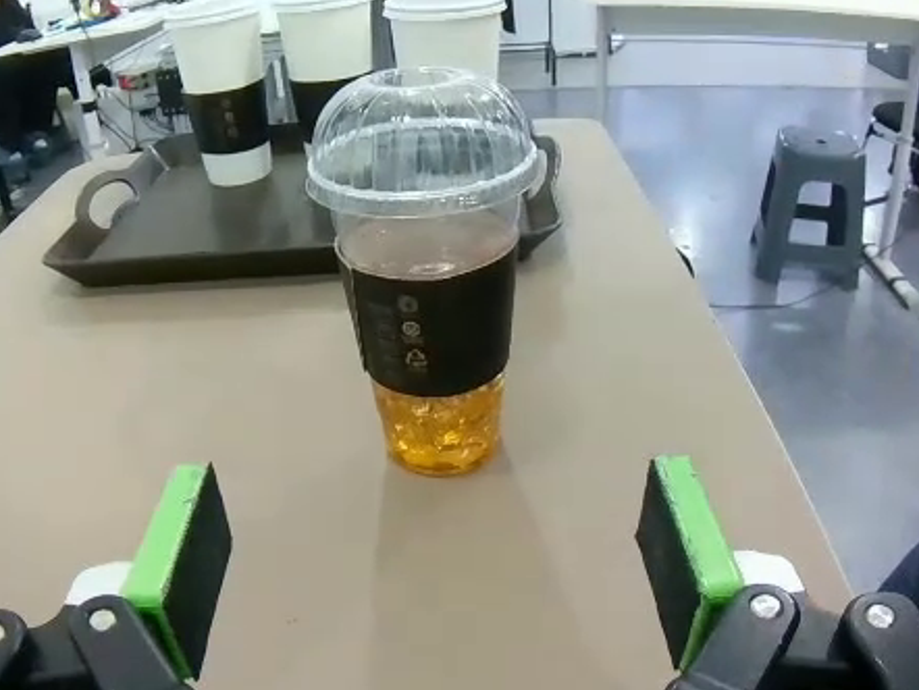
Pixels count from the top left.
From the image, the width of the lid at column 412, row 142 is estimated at 8.4 centimetres.
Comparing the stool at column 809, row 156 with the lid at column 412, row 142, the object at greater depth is the stool.
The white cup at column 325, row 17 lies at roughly 58.8 centimetres from the camera.
